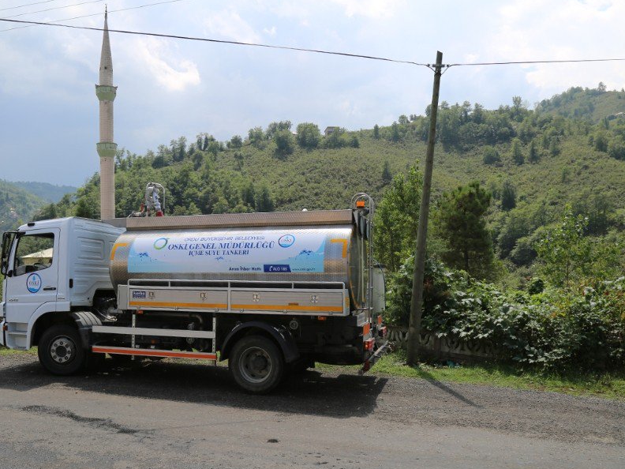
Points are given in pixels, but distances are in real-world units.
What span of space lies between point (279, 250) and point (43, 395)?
4.45 metres

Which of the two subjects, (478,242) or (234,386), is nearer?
(234,386)

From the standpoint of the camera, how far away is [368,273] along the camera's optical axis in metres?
9.76

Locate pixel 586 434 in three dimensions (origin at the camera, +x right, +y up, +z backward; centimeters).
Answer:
(343, -250, -706)

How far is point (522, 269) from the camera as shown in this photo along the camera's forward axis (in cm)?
7193

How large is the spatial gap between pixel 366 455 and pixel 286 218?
4283 millimetres

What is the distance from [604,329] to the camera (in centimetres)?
1017

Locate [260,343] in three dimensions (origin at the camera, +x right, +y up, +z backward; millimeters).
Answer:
(-829, -1750, -8862)

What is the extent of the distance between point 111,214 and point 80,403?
3876cm

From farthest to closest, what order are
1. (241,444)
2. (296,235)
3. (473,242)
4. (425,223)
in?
(473,242) → (425,223) → (296,235) → (241,444)

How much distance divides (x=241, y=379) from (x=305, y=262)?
218 centimetres

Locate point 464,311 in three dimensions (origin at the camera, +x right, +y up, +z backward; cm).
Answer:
(320, -163, -1184)

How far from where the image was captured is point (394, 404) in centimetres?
847

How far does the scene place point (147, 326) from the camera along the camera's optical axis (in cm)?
979

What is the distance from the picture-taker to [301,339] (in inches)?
355

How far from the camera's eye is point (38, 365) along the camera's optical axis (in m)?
11.4

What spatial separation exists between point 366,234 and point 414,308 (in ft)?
8.18

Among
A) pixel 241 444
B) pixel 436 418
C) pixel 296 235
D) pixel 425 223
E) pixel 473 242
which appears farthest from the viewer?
pixel 473 242

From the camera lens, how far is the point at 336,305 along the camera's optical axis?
8.46 meters

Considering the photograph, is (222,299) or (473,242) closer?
(222,299)

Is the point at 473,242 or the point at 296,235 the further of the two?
the point at 473,242

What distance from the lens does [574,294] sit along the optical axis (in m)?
11.0

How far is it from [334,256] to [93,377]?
523 centimetres
